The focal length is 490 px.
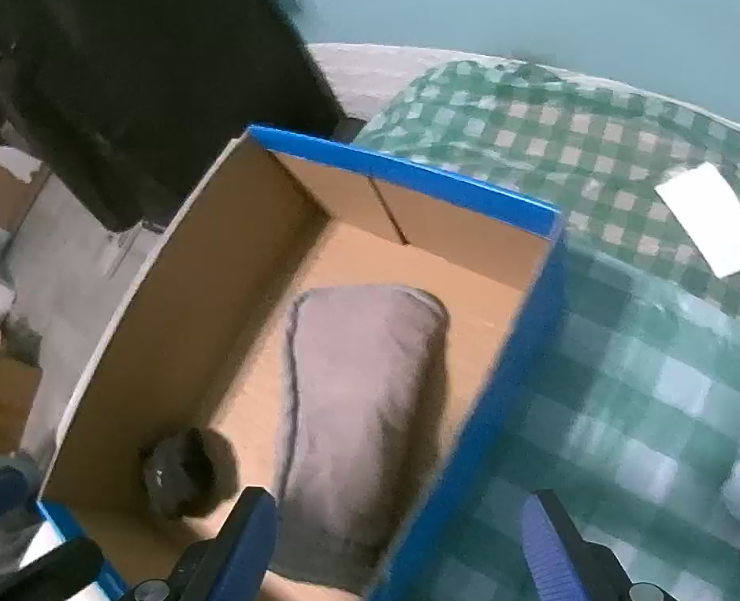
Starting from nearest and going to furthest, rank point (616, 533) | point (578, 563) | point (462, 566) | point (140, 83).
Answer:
point (578, 563)
point (616, 533)
point (462, 566)
point (140, 83)

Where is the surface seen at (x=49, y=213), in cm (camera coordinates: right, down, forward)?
(-165.0, -51.5, 209.8)

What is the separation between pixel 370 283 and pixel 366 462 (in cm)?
13.5

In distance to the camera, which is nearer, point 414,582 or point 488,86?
point 414,582

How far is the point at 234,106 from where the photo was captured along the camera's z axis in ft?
3.117

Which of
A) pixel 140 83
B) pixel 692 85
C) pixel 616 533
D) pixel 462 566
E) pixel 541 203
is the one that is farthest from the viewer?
pixel 140 83

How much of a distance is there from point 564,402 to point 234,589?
255mm

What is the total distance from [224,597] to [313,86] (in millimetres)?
1207

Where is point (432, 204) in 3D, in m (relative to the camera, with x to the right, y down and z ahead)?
(0.036, -0.058, 0.286)

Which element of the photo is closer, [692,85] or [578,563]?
[578,563]

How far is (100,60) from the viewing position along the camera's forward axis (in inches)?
26.15

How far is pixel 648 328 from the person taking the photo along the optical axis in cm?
28.5

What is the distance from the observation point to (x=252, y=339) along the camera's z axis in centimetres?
38.7

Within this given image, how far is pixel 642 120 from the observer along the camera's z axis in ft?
2.301

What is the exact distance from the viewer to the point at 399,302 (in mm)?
324

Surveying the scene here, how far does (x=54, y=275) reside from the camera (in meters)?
1.838

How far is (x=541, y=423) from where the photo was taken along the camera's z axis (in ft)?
0.937

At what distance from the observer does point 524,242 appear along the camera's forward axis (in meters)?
0.259

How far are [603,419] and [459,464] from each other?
11.7 cm

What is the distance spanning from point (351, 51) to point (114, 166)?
0.564 metres

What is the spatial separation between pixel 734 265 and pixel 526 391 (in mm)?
519

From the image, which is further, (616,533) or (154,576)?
(154,576)

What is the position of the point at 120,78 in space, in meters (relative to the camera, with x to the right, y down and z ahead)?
(-0.437, -0.406, 0.713)
